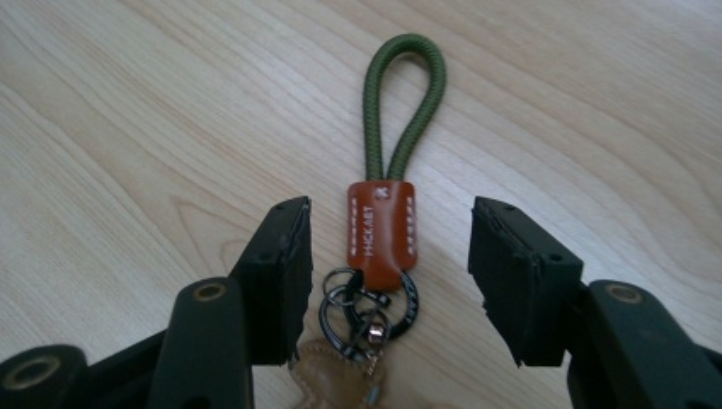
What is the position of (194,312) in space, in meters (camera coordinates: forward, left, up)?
(0.062, 0.028, -0.018)

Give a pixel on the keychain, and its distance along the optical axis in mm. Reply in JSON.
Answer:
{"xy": [383, 230], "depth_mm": 134}

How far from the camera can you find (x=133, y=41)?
178 mm

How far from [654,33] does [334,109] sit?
0.135 metres

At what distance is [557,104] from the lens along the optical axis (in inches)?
5.86

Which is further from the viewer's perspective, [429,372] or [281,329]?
[429,372]

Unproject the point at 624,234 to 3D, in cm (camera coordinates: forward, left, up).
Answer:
(13.6, -9.8, -1.1)

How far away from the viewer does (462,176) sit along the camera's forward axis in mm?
147

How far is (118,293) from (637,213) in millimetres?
207

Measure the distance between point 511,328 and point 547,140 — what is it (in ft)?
0.313

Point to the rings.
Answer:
(366,311)

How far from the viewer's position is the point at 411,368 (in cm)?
13.5

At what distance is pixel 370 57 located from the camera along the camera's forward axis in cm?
16.2

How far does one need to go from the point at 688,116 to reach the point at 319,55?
0.496 feet

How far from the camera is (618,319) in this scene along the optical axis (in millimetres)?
59

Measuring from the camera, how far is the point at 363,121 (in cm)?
14.7

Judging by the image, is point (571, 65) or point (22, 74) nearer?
point (571, 65)

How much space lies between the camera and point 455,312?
5.40 inches

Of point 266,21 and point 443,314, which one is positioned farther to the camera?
point 266,21
